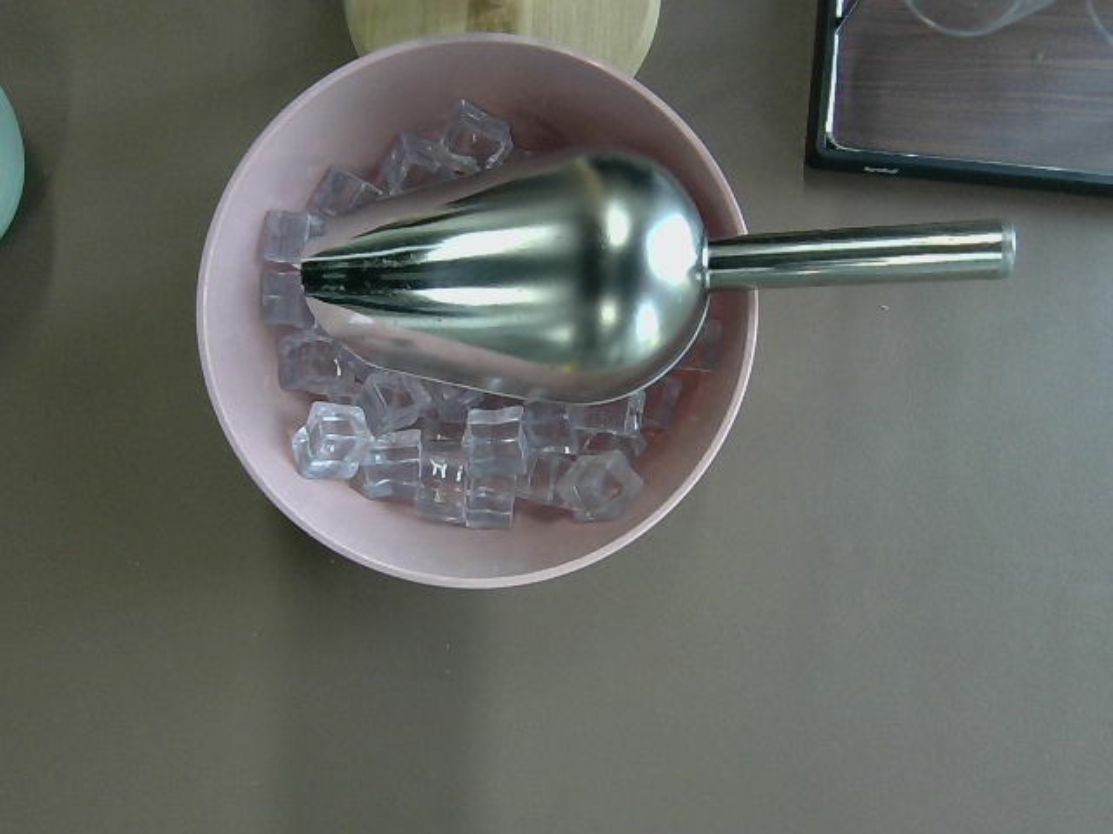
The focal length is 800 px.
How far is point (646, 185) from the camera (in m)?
0.27
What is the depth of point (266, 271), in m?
0.31
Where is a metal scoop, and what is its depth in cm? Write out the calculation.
Location: (559, 282)
Edges: (642, 159), (674, 363)
Apparent size = √((674 − 642)² + (363 − 159)²) = 206 px
True size ≈ 7.2 cm
Depth = focal length × true size ÷ apparent size = 800 × 7.2 ÷ 206 = 28.0 cm
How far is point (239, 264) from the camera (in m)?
0.30
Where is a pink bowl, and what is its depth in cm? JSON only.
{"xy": [562, 99], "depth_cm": 31.1}
